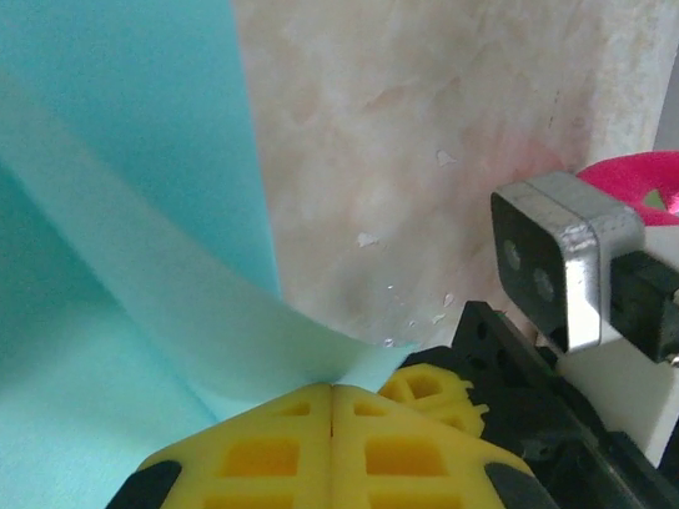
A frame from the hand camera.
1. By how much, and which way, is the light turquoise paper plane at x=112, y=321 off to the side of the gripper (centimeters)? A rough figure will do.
5 cm to the left
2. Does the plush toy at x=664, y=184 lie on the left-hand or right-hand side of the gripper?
Right
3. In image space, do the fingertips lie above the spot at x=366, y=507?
Yes
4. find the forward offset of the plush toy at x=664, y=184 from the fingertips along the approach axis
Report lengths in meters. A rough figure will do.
About 0.20 m
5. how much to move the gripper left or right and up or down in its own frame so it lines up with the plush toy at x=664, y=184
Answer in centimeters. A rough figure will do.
20 cm to the right and 3 cm down
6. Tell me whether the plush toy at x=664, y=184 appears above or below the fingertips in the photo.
Above
